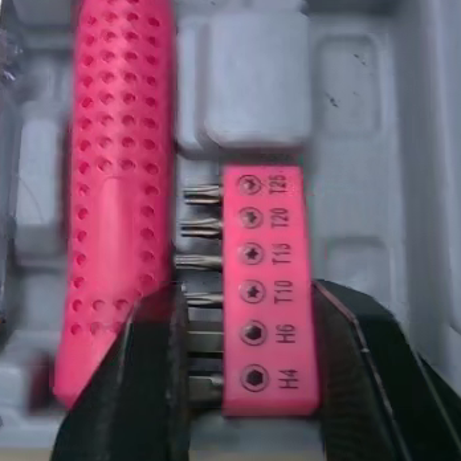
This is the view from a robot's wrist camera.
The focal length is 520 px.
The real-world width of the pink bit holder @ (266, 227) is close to 1.5 centimetres.
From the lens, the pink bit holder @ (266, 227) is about 9.7 centimetres away.
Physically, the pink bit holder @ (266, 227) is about 4.7 centimetres in length.
